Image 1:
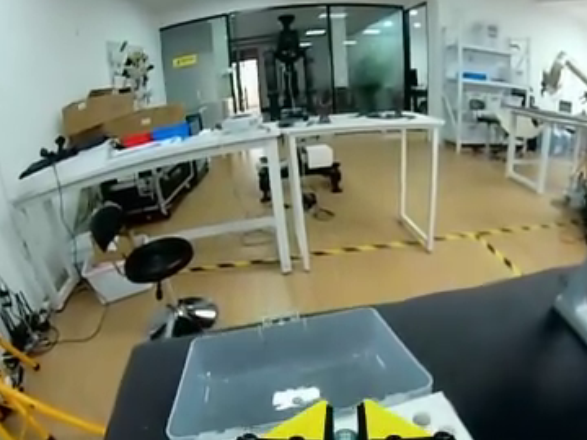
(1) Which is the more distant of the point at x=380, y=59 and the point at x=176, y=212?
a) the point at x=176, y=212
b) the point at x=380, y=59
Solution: b)
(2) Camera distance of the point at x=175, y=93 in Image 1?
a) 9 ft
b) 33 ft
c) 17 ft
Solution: c)
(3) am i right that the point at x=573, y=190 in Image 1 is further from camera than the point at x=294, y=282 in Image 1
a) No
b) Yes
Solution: b)
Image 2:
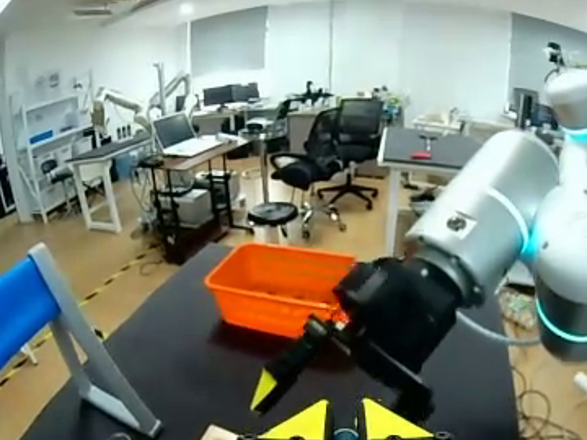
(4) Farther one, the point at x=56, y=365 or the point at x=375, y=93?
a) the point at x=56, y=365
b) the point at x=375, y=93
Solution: b)
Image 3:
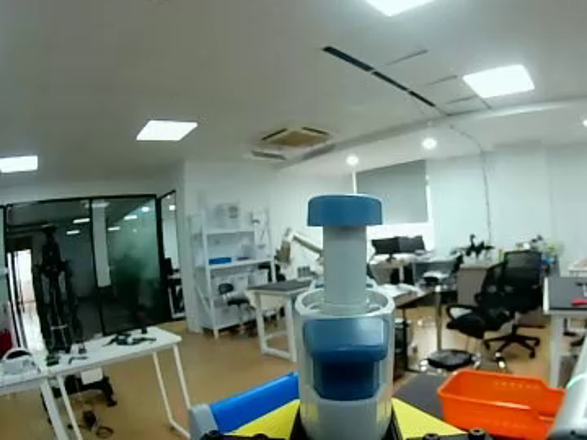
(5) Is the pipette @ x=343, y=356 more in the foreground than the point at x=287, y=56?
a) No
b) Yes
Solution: b)
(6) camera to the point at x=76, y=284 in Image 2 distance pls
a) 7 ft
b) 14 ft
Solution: a)
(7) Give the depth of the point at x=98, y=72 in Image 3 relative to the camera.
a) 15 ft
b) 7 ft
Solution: b)
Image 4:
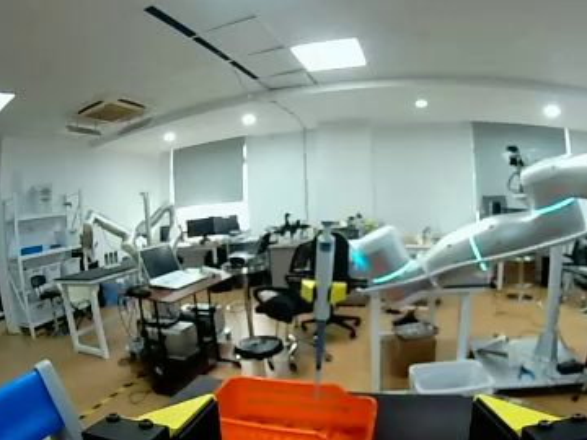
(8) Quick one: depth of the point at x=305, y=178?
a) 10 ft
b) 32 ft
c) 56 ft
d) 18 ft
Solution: d)
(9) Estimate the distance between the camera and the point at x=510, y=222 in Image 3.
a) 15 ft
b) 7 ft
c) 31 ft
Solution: a)
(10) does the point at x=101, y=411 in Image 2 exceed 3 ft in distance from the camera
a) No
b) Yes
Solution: a)
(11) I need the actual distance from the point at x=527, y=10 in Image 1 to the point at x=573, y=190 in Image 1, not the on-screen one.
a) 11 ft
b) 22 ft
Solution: a)
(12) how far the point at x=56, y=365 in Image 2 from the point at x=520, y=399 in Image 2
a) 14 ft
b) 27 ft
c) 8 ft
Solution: c)
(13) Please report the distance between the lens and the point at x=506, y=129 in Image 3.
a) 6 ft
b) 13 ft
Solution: b)
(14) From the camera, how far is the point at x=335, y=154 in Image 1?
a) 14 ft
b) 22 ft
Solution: a)
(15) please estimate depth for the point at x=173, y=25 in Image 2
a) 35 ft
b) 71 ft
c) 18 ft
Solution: c)
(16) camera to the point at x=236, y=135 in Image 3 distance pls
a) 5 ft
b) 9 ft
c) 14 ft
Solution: c)
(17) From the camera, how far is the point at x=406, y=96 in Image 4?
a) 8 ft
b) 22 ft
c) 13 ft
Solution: c)
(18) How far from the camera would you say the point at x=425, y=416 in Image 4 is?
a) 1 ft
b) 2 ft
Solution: b)
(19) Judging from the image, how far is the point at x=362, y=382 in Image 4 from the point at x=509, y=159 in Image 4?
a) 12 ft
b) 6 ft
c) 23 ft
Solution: b)
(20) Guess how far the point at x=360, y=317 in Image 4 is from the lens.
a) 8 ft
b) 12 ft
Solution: b)
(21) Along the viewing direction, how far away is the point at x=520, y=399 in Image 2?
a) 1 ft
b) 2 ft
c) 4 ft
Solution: c)
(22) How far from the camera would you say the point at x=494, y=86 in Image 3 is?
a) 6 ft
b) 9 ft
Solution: b)
